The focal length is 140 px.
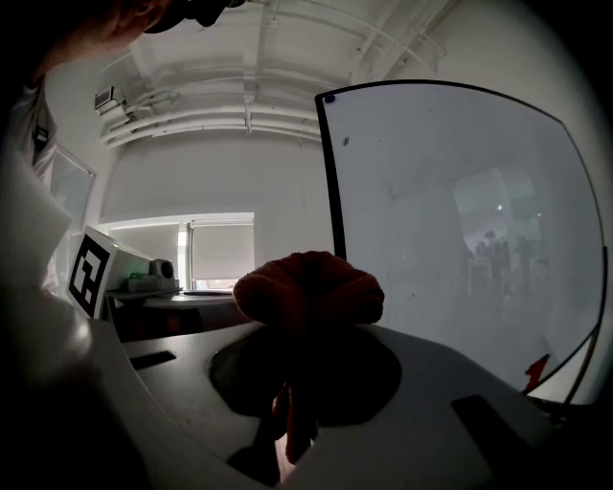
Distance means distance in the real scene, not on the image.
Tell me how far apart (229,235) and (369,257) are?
61.27 inches

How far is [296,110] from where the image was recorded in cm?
120.4

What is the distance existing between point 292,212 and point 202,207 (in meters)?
0.94

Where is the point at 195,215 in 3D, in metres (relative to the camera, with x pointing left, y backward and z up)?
(1.141, -1.244, 0.276)

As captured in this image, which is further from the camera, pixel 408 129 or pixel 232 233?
pixel 232 233

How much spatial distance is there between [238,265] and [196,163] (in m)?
1.27

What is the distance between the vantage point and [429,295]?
19.2 centimetres

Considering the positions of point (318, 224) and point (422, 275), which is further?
point (318, 224)

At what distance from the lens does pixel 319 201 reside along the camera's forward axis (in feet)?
5.34

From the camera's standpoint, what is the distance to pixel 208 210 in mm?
1270

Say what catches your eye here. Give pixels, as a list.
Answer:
- red cloth (308, 288)

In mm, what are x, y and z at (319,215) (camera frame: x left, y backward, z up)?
(-125, -1607, 306)

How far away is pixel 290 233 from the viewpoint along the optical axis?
4.889 ft

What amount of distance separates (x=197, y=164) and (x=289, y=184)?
1.09 m

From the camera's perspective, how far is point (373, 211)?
9.32 inches

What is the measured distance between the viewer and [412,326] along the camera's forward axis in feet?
0.64

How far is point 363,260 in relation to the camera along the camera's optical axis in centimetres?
23.4

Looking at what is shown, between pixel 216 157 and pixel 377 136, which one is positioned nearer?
pixel 377 136
